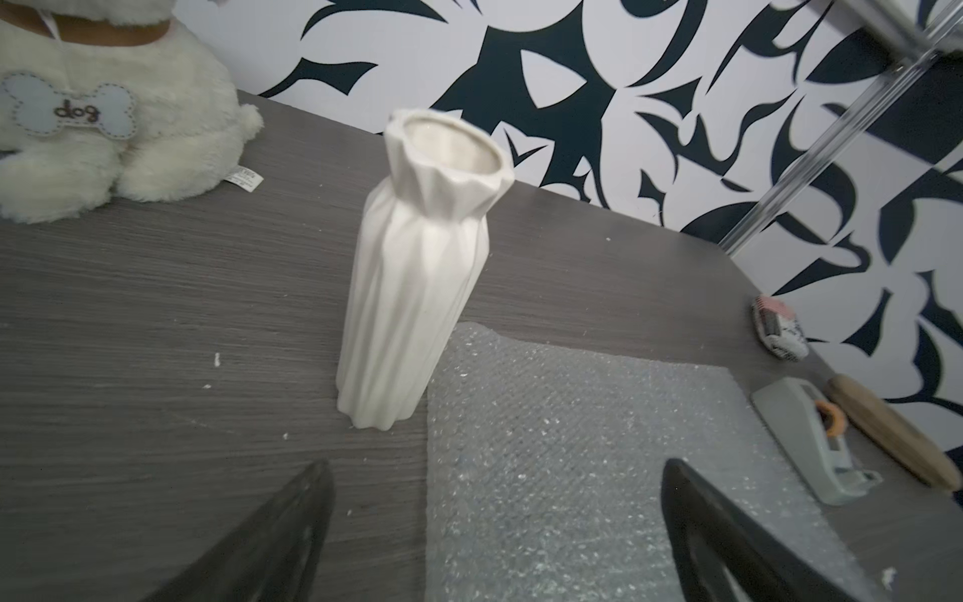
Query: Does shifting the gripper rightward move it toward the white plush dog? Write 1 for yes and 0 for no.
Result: 0
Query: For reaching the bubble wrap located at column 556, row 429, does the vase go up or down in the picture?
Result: Down.
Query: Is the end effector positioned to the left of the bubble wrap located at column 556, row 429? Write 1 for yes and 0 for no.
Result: 1
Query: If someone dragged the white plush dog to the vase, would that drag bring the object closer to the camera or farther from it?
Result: Closer.
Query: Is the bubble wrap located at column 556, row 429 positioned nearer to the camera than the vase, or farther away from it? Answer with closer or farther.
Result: Farther.
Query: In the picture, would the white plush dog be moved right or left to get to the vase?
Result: Right.
